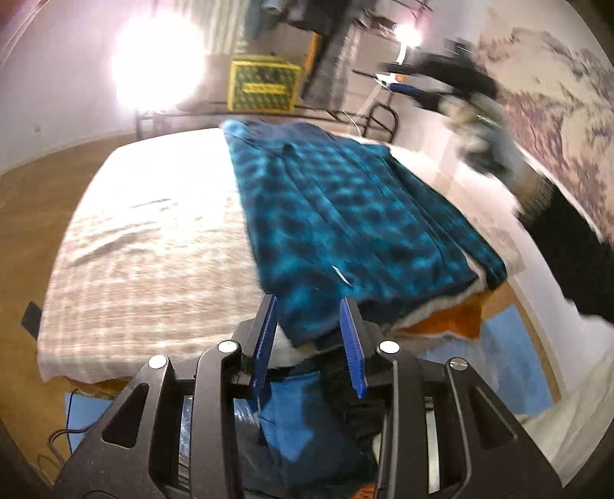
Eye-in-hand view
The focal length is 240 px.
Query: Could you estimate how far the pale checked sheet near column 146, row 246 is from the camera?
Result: 310 millimetres
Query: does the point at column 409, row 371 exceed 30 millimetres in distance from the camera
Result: yes
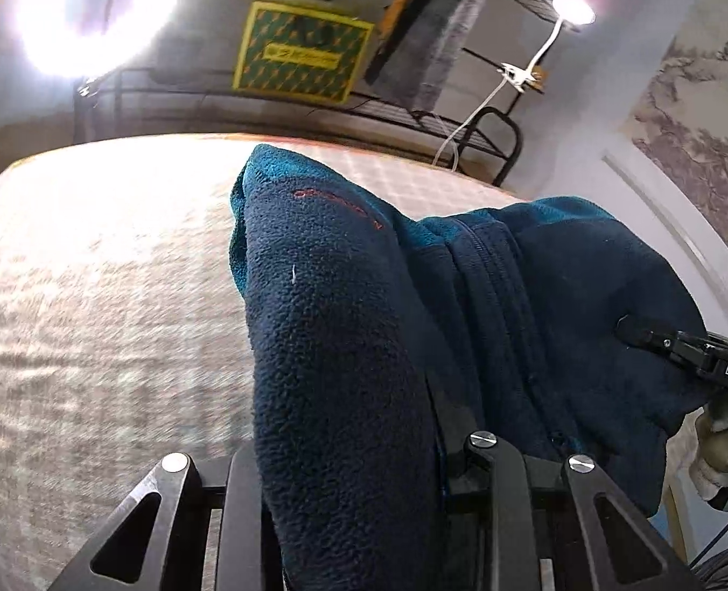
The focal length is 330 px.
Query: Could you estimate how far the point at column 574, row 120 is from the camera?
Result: 1127 millimetres
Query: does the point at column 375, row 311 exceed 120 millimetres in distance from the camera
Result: no
